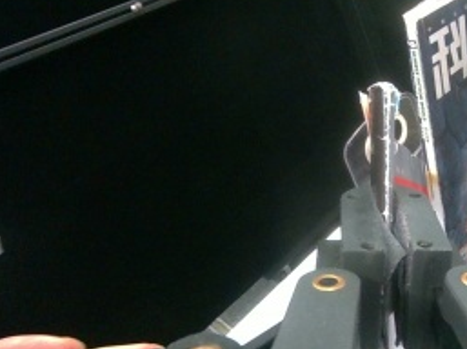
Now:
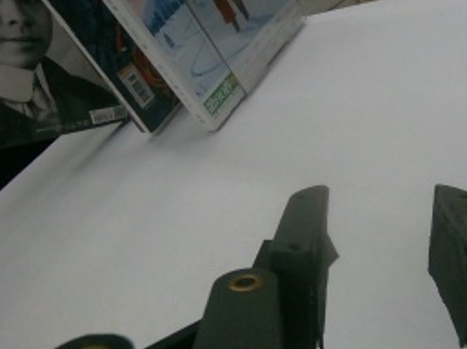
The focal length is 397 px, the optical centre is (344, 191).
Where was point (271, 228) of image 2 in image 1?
out of view
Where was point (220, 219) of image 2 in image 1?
out of view
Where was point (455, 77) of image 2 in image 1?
out of view
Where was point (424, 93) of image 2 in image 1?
out of view
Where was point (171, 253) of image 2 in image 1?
out of view
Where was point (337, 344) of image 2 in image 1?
out of view
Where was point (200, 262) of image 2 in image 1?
out of view
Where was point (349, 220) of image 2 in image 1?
out of view
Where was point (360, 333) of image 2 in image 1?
out of view
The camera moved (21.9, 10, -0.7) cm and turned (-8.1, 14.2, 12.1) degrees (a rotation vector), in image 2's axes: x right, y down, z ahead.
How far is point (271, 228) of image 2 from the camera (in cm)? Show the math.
In image 1: out of view, so can't triangulate
Estimated depth ~ 25.0 cm
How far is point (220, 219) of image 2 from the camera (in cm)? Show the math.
In image 1: out of view, so can't triangulate
Estimated depth ~ 27.5 cm
